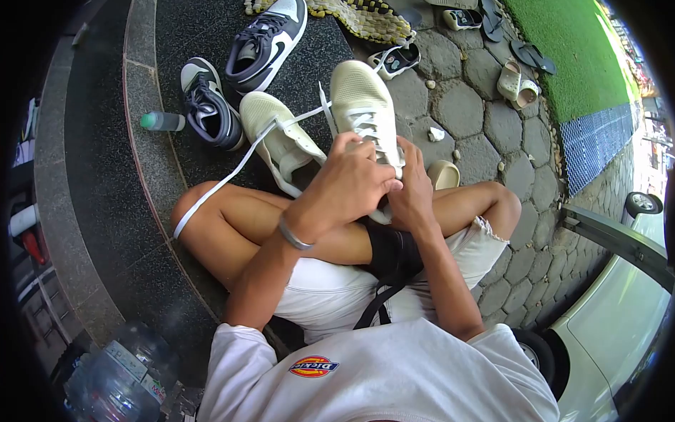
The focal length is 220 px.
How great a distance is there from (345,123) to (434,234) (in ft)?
0.74

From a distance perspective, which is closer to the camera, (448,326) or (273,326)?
(448,326)

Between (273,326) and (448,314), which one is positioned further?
(273,326)

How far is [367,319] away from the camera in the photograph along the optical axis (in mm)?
333

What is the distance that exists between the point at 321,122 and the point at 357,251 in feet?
0.90

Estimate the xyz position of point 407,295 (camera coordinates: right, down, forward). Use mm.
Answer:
(136, 165, 391)

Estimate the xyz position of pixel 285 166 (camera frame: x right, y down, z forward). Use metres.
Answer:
(-0.089, -0.076, 0.366)

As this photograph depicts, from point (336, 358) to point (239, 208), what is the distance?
256 millimetres

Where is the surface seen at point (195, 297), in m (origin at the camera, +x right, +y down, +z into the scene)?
(-0.307, 0.182, 0.375)

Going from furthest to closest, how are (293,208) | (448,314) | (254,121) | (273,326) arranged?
(273,326), (254,121), (448,314), (293,208)

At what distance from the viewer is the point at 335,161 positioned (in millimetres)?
265

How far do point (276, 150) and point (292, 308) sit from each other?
11.20 inches

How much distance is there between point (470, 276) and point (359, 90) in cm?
40.9

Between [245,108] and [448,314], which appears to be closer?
[448,314]

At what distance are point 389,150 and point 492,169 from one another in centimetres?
52.4

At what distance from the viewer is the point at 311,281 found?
0.35m

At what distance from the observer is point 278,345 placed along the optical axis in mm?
568

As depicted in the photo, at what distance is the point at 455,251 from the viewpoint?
1.257 feet

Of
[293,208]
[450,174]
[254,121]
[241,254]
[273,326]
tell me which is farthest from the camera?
[273,326]

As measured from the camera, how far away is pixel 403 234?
1.336ft

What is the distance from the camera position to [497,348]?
0.22m

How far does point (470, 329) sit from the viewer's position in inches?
12.13

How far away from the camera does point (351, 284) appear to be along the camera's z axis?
404mm
